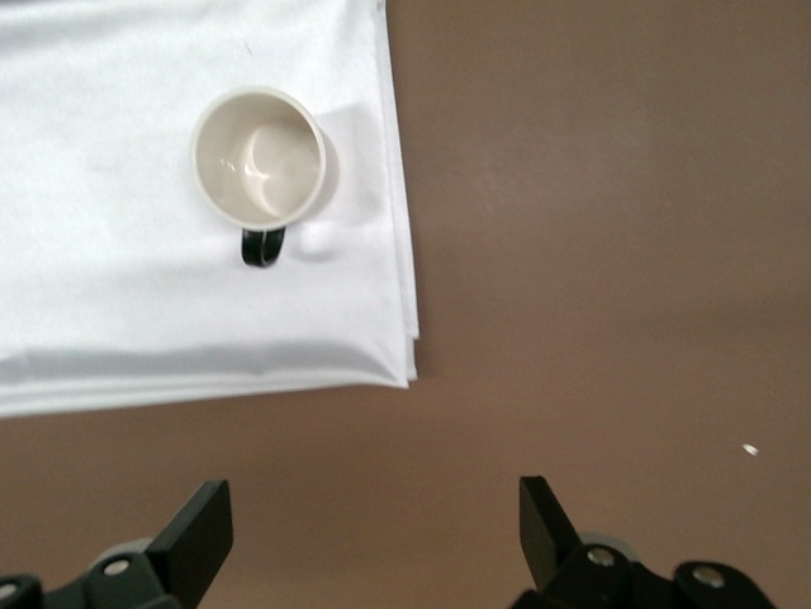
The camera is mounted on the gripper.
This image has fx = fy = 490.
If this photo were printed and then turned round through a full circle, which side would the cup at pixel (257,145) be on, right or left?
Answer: left
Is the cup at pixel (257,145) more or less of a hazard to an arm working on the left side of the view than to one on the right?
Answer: more
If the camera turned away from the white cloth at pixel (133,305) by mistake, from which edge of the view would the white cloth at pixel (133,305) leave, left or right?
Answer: left
